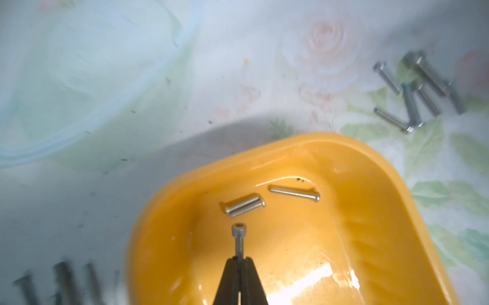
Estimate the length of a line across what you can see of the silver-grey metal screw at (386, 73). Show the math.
True size ≈ 3.6 cm
Opposite edges: (376, 62), (402, 90)
Size in pixels = √((402 − 376)² + (90 − 62)²) = 38 px
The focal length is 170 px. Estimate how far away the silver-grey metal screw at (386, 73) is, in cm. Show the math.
Distance = focal length × true size / size in pixels = 170 × 3.6 / 38 = 16.1 cm
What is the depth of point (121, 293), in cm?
15.1
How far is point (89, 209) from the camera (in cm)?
16.2
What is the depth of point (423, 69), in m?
0.17
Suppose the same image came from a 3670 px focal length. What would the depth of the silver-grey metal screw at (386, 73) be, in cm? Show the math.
Distance = focal length × true size / size in pixels = 3670 × 3.6 / 38 = 347.7 cm
